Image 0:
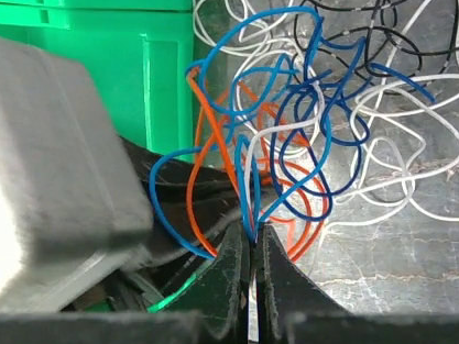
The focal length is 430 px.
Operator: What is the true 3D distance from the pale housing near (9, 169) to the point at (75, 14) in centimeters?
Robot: about 18.4 centimeters
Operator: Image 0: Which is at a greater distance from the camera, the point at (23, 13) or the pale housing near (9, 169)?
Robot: the point at (23, 13)
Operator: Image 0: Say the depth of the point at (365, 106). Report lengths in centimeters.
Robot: about 24.4 centimeters
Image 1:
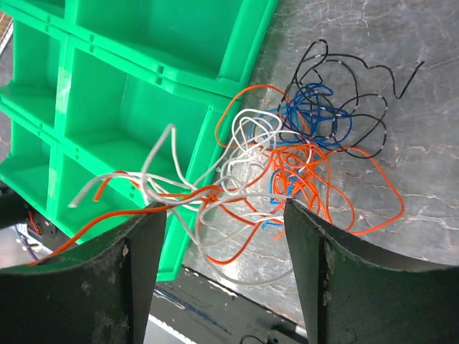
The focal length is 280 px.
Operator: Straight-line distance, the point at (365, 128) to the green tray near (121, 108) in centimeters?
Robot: about 29.3 centimeters
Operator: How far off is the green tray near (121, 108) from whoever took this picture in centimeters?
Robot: about 37.1 centimeters
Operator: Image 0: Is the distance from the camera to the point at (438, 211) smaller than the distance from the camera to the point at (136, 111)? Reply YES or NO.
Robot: YES
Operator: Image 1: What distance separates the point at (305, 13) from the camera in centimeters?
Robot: about 24.9 centimeters
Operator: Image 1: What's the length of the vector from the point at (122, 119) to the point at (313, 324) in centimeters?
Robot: about 34.6 centimeters
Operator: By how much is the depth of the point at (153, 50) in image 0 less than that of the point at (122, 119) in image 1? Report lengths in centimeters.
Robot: 12.5 centimeters
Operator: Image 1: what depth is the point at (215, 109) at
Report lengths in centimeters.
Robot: about 26.5 centimeters
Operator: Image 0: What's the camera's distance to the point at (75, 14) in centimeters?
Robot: about 22.4 centimeters
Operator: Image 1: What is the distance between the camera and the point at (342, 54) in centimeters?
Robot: about 24.3 centimeters
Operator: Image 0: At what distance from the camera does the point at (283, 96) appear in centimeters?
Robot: about 26.0 centimeters
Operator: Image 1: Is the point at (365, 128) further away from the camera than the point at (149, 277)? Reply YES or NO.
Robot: YES
